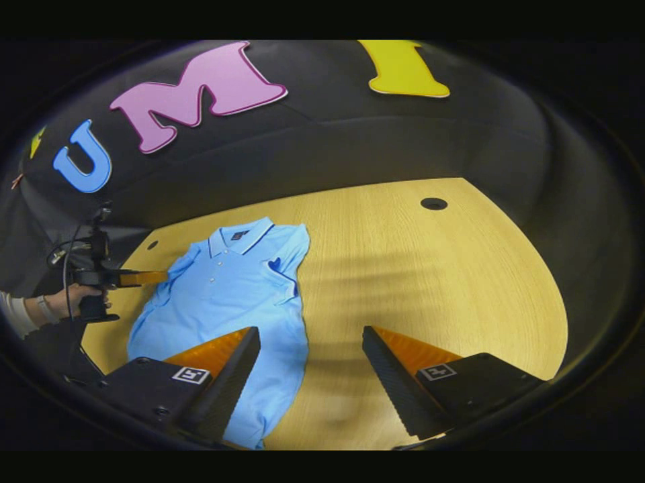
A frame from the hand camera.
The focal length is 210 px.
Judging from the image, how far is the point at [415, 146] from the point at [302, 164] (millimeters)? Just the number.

298

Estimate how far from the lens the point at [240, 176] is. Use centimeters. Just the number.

47.6

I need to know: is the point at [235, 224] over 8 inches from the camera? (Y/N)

Y

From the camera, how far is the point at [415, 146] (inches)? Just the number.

16.3

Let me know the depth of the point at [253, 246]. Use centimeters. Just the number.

40.5

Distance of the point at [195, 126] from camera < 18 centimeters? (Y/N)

N

